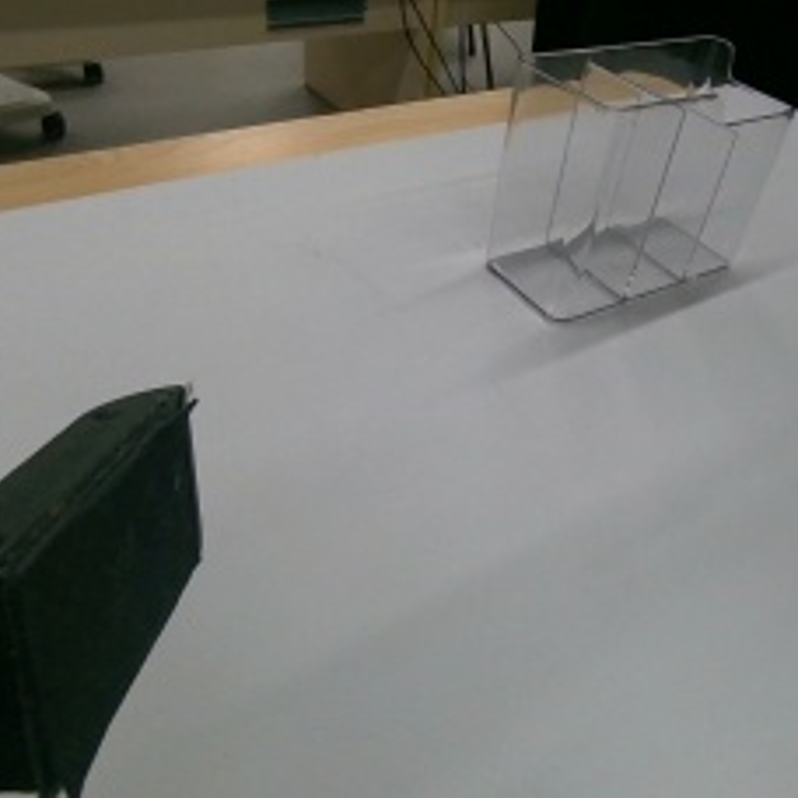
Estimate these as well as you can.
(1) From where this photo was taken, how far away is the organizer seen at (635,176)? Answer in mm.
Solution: 309 millimeters
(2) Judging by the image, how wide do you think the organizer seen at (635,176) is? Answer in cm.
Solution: 13.6 centimeters
